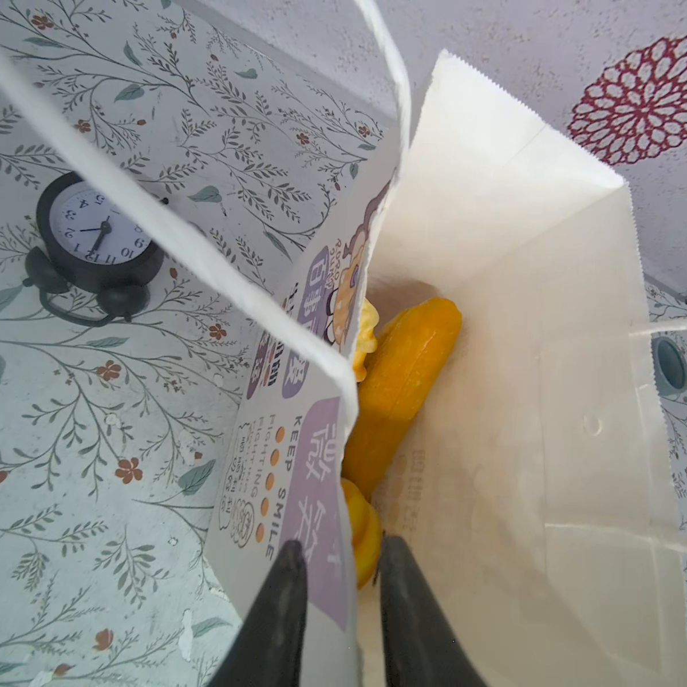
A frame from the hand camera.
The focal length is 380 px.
Tell me the distance from the viewpoint to the paper bag located at (535, 445).
Somewhere near 18.6 cm.

Tell me the distance from the viewpoint to the black alarm clock.
Somewhere near 30.2 cm.

sideways offset the black alarm clock vs gripper
19.1 cm to the left, more or less.

